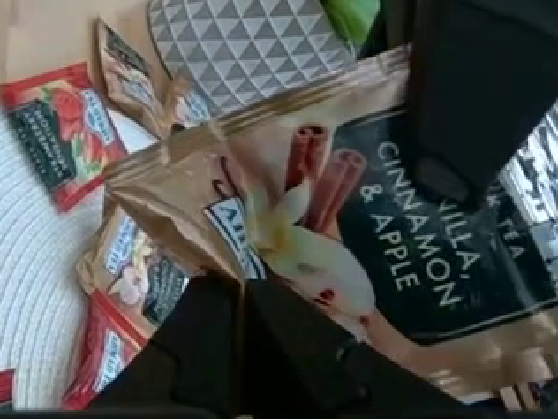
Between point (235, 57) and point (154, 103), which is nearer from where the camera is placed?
point (154, 103)

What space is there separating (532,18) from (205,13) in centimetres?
35.0

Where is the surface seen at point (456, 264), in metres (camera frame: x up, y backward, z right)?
(-0.010, -0.114, 0.032)

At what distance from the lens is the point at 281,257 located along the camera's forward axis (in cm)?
11.1

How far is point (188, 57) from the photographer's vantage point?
430 mm

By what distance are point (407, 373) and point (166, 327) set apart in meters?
0.031

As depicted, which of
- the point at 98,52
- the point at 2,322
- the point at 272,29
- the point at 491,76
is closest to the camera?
the point at 491,76

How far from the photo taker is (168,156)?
10.8 centimetres

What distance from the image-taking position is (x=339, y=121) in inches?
4.29

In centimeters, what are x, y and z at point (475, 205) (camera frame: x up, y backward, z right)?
(0.1, -11.4, 3.6)

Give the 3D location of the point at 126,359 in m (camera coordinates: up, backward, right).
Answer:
(-0.067, -0.249, -0.068)

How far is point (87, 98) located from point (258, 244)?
218 millimetres

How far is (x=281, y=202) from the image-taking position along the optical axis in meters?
0.111

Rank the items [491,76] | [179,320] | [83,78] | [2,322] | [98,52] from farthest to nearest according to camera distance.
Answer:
[98,52] > [83,78] > [2,322] > [491,76] > [179,320]

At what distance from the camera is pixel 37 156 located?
24.9 centimetres

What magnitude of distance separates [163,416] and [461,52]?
0.292 feet

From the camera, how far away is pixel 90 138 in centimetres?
28.9

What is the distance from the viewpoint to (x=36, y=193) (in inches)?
9.69

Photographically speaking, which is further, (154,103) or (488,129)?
(154,103)

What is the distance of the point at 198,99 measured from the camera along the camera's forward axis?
0.442 metres

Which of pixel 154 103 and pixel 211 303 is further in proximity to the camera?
pixel 154 103

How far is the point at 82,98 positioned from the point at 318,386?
0.860 ft

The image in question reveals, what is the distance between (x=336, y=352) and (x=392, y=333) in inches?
1.68
